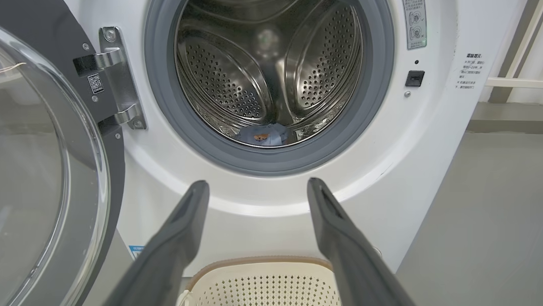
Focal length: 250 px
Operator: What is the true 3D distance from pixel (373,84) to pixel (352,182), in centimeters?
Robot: approximately 16.3 centimeters
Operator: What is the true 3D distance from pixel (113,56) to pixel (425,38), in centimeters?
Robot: approximately 37.2 centimeters
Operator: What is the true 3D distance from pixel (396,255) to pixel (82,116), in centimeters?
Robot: approximately 55.8 centimeters
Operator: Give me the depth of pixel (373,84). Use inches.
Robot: approximately 12.6 inches
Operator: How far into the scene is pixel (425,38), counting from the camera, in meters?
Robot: approximately 0.290 meters
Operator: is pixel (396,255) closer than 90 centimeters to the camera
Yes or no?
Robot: yes
